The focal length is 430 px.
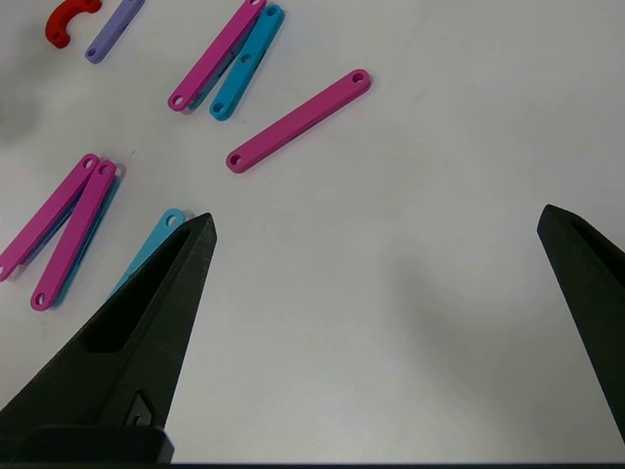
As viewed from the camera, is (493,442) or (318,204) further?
(318,204)

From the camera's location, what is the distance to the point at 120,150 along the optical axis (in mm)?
384

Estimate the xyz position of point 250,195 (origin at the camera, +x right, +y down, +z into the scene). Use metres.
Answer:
(-0.046, -0.029, 0.323)

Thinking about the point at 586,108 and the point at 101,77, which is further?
the point at 101,77

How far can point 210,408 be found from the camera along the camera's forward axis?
0.28m

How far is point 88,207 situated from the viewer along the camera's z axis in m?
0.35

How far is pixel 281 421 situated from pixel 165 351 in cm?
18.7

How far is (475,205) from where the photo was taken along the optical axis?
266mm

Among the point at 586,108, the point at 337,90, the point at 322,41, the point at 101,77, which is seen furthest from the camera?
the point at 101,77

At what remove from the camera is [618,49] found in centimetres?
27.2

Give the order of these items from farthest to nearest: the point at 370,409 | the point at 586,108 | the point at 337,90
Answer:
the point at 337,90 > the point at 586,108 > the point at 370,409

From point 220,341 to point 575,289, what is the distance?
23.6cm

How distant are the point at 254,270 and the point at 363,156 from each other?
4.41 inches

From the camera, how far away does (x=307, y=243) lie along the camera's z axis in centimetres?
29.4

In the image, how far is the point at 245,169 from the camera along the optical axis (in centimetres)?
32.9

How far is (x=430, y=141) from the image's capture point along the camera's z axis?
29.2 cm

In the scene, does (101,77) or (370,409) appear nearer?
(370,409)

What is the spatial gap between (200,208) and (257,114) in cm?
8.9

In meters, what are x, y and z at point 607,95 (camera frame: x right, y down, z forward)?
(0.194, -0.092, 0.264)

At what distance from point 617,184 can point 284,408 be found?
0.24 meters

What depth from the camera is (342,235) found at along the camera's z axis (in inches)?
11.32

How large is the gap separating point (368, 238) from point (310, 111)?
0.364 feet

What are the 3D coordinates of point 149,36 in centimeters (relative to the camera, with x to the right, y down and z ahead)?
(-15.8, -19.2, 42.6)
